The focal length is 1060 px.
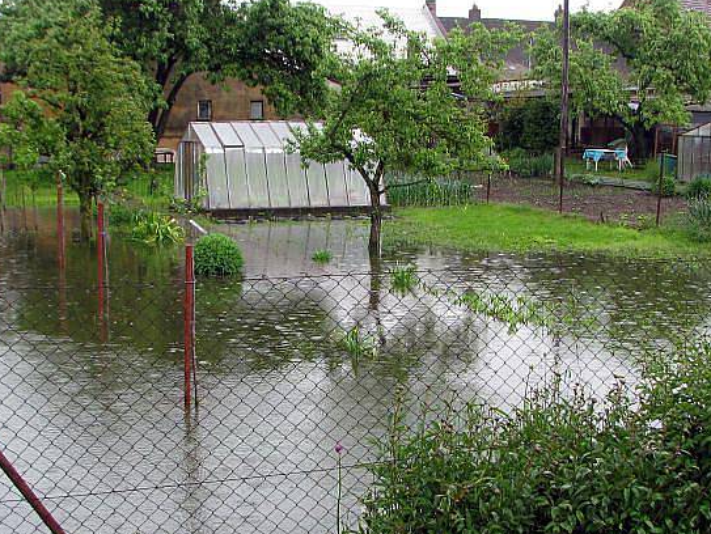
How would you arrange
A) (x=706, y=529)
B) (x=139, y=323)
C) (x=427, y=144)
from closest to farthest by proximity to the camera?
(x=706, y=529) → (x=139, y=323) → (x=427, y=144)

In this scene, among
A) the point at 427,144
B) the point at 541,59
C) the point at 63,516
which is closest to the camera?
the point at 63,516

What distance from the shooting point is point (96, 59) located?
20.6m

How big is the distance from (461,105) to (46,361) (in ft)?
40.3

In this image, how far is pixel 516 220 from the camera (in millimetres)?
24723

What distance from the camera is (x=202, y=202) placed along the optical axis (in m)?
26.4

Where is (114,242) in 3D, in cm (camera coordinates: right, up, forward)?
(-489, 49, 2152)

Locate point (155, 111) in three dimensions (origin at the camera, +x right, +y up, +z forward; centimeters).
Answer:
(-695, 537, 3699)

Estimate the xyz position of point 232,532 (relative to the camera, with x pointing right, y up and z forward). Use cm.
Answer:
(-71, -154, 607)

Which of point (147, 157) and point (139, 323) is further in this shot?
point (147, 157)

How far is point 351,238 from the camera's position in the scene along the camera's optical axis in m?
23.0

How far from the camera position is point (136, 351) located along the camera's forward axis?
35.9 ft

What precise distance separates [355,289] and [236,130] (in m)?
15.0

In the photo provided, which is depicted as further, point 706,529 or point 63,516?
point 63,516

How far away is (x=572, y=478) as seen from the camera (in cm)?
474

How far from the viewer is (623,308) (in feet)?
44.6

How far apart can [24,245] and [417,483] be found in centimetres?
1759

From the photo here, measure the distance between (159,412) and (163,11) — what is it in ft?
85.4

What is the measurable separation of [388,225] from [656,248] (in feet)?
23.3

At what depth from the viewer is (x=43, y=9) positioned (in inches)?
1263

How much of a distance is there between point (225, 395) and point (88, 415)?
1.25 meters

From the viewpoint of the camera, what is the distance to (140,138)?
2122 centimetres

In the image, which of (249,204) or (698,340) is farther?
(249,204)
